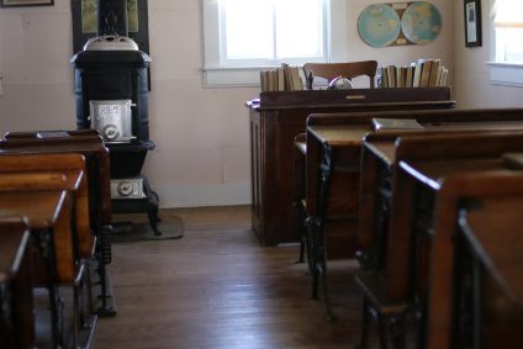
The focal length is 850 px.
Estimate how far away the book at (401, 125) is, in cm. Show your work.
Edges: (372, 124), (421, 124)
Actual size ≈ 18.9 cm
Apparent size = 421 − 372 = 49 px
Depth = focal length × actual size ÷ apparent size = 850 × 18.9 ÷ 49 = 327.9 cm
